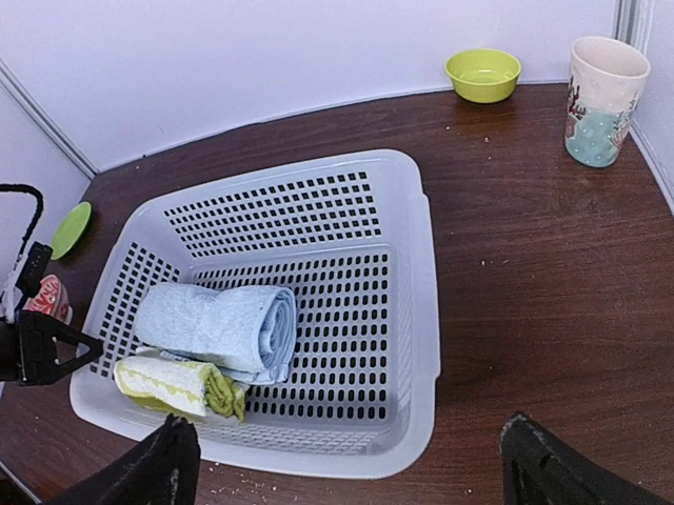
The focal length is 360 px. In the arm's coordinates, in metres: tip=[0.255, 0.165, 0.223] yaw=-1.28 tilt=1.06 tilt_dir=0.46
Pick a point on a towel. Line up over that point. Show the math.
Towel: pixel (239, 330)
Going straight down, the gripper lands at: (405, 454)
Offset right in the image ≈ -0.145 m
Offset up in the image ≈ 0.111 m
Image right, in the arm's axes = (cos(yaw), sin(yaw)) = (cos(-1.28), sin(-1.28)) = (0.287, -0.958)
Image up, in the arm's axes = (-sin(yaw), cos(yaw)) = (0.958, 0.287)
Move = offset right × image right + offset up × image up = -0.145 × (0.287, -0.958) + 0.111 × (0.958, 0.287) = (0.065, 0.171) m
Target = tip + move = (0.255, 0.165) + (0.065, 0.171) = (0.320, 0.336) m
Distance to move = √(0.065² + 0.171²) = 0.183 m
Already lined up (within 0.02 m)? 0.183 ≥ 0.02, so no
